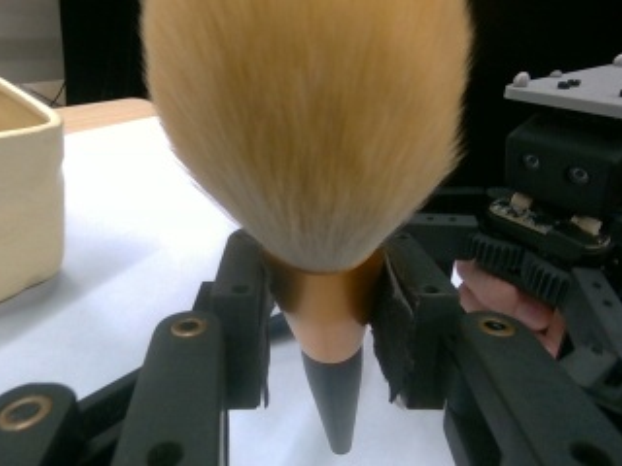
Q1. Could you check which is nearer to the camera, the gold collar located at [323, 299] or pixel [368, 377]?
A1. The gold collar located at [323, 299] is closer.

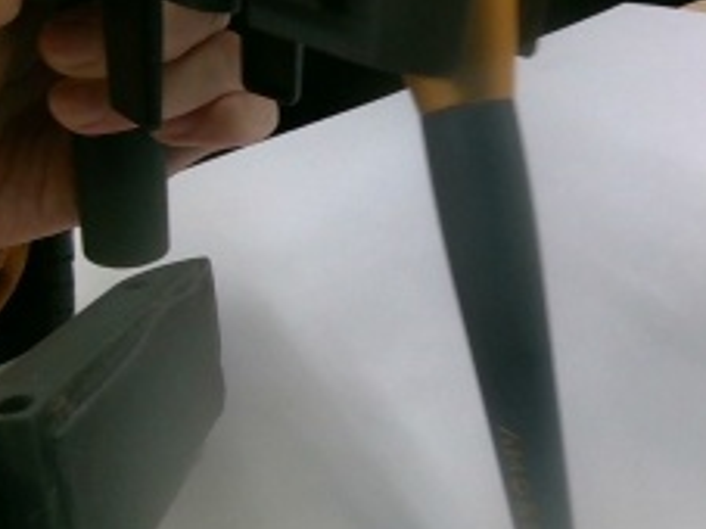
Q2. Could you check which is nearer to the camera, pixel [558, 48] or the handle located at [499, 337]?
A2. The handle located at [499, 337] is closer.

